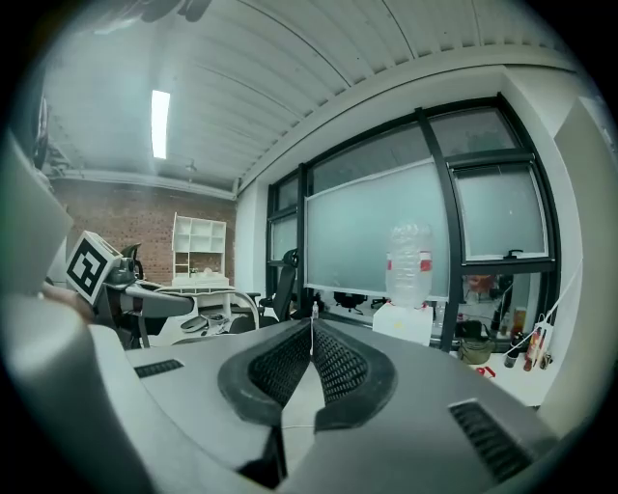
Could you estimate how far the spot at [211, 195] is from the camera? [metres] Format: JSON
Answer: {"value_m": 2.7}
is the spot at [433, 299] more distant from the lens than the spot at [302, 219]
Format: JSON
Answer: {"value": false}
Going by depth from the camera, is the spot at [324, 235] the nearer one relative to the spot at [357, 188]? Format: JSON
Answer: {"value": false}
Camera distance of the spot at [238, 264]? [metres] Format: JSON
Answer: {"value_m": 2.9}
Measure the straight-line distance from the spot at [433, 299] to the spot at [238, 264]. [metres] Format: JSON
Answer: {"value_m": 3.2}
